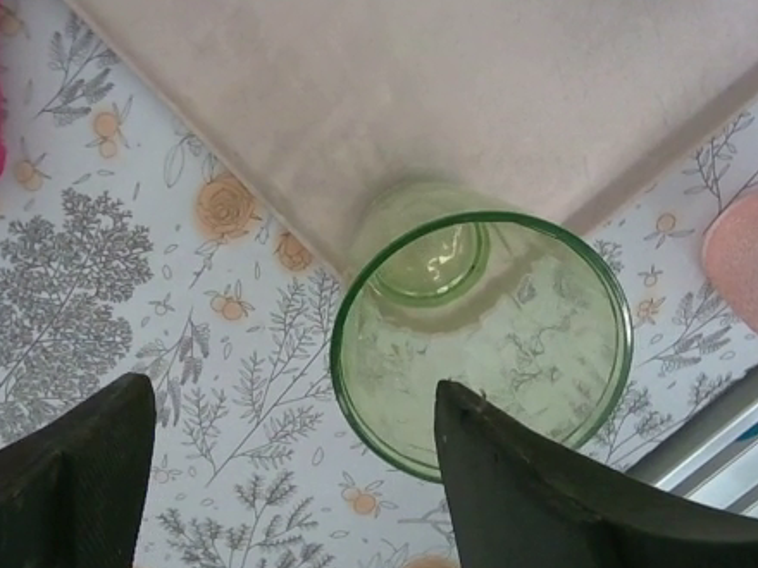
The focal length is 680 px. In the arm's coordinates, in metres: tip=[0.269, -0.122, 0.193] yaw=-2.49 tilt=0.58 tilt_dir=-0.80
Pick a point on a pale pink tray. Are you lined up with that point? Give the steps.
Pale pink tray: at (531, 47)
Going straight down, the gripper lands at: (325, 234)
Error right in the picture: about 0.088 m
Error up in the picture: about 0.082 m
Picture right, in the arm's axes = (cos(yaw), sin(yaw)) = (cos(-2.49), sin(-2.49)) = (-0.795, -0.606)
Picture up, in the arm's axes = (-sin(yaw), cos(yaw)) = (0.606, -0.795)
Move = error right * picture right + error up * picture up = 0.088 * (-0.795, -0.606) + 0.082 * (0.606, -0.795) = (-0.020, -0.119) m
Target = tip + move = (0.269, -0.122) + (-0.020, -0.119) = (0.249, -0.241) m
Distance to move = sqrt((-0.020)^2 + (-0.119)^2) = 0.121 m
Lined up (within 0.02 m)? 0.121 >= 0.02, so no
